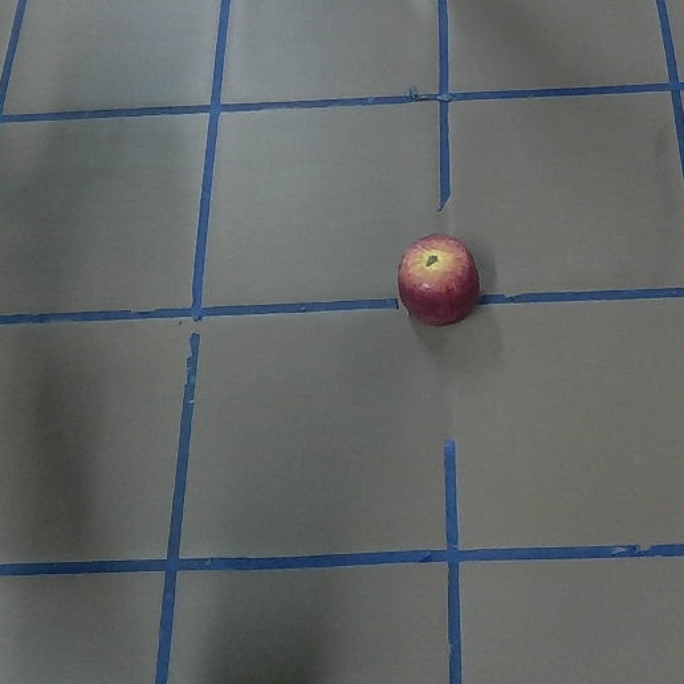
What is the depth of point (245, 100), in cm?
99.3
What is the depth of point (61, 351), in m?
0.885
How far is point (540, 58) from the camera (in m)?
0.994
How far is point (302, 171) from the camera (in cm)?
95.2
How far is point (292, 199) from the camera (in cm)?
94.4
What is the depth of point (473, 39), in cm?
101.3
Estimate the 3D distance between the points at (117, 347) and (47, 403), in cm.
8.1
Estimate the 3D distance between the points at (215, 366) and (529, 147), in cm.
38.3
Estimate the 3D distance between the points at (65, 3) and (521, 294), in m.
0.641
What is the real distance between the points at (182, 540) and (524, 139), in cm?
51.1
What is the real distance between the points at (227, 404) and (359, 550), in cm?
18.4
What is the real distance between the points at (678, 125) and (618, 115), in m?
0.061
